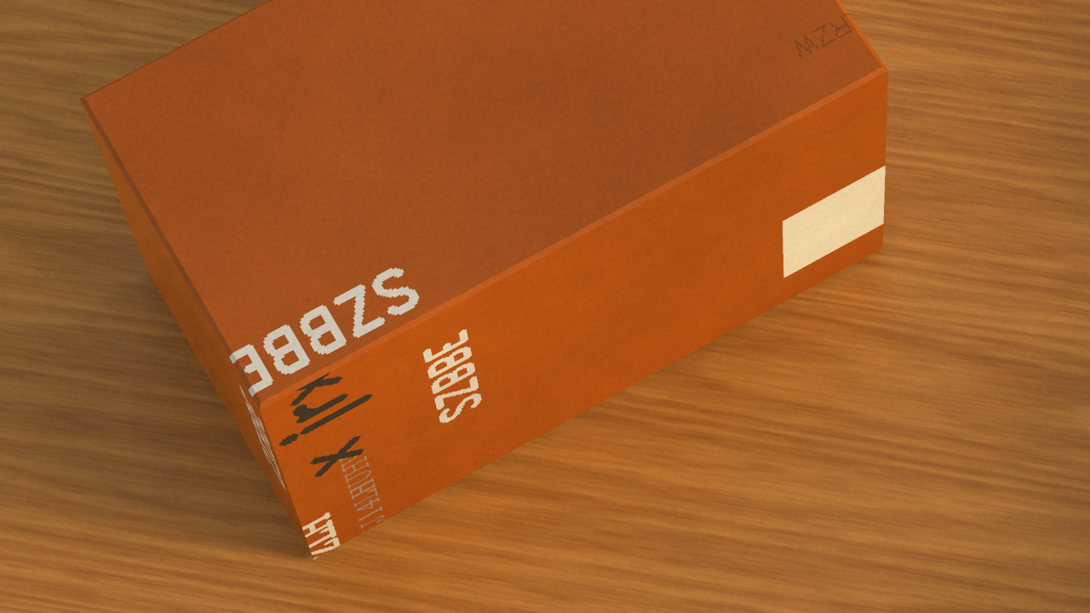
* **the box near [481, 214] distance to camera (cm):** 62.0
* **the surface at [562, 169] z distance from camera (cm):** 62.3
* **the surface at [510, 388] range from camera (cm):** 65.6
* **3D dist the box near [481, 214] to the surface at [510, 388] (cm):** 4.6
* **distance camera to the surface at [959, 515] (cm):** 67.0
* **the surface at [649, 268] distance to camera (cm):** 64.4
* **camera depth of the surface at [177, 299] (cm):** 66.1
